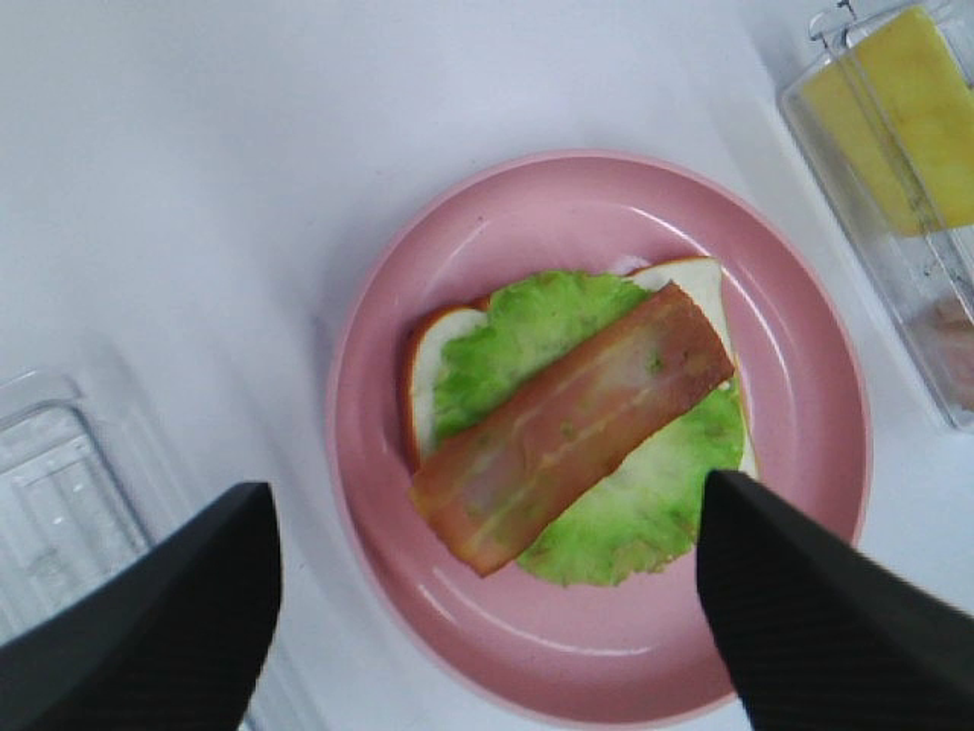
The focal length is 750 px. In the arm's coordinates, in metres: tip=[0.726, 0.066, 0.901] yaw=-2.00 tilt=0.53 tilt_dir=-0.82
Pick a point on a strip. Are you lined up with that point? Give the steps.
Strip: at (502, 478)
Where the gripper would land: (380, 470)
Gap right in the picture ~ 0.039 m
Gap up in the picture ~ -0.002 m
Picture right, in the arm's axes = (cos(yaw), sin(yaw)) = (cos(-2.00), sin(-2.00)) = (-0.416, -0.909)
Picture up, in the arm's axes = (-sin(yaw), cos(yaw)) = (0.909, -0.416)
Move = gap right * picture right + gap up * picture up = 0.039 * (-0.416, -0.909) + (-0.002) * (0.909, -0.416) = (-0.018, -0.035) m
Target = tip + move = (0.726, 0.066) + (-0.018, -0.035) = (0.708, 0.031) m
Length of the move = sqrt((-0.018)**2 + (-0.035)**2) = 0.039 m
Lined up (within 0.02 m)? 0.039 >= 0.02, so no
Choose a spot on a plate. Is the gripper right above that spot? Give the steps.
Plate: at (624, 654)
Where the gripper would land: (380, 470)
Gap right in the picture ~ 0.094 m
Gap up in the picture ~ -0.068 m
Picture right, in the arm's axes = (cos(yaw), sin(yaw)) = (cos(-2.00), sin(-2.00)) = (-0.416, -0.909)
Picture up, in the arm's axes = (-sin(yaw), cos(yaw)) = (0.909, -0.416)
Move = gap right * picture right + gap up * picture up = 0.094 * (-0.416, -0.909) + (-0.068) * (0.909, -0.416) = (-0.101, -0.057) m
Target = tip + move = (0.726, 0.066) + (-0.101, -0.057) = (0.625, 0.009) m
Length of the move = sqrt((-0.101)**2 + (-0.057)**2) = 0.116 m
Lined up (within 0.02 m)? 0.116 >= 0.02, so no
